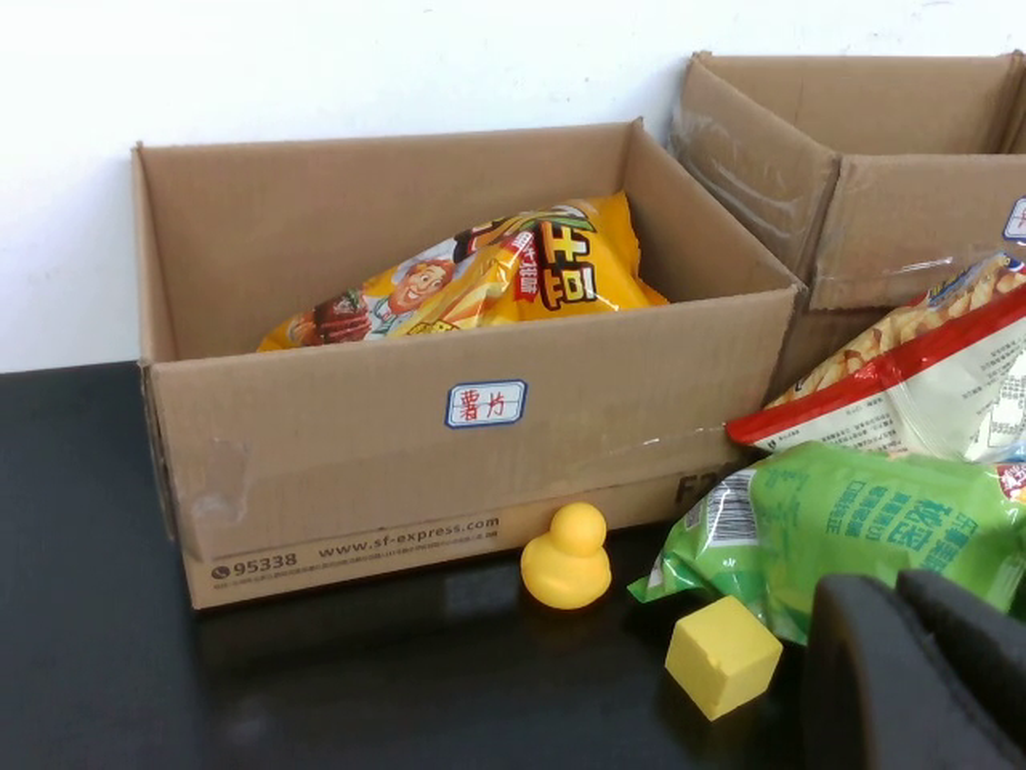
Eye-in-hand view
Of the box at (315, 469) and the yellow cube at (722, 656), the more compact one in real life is the yellow cube.
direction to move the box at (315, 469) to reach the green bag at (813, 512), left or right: right
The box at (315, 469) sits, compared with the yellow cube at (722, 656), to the left in the photo.
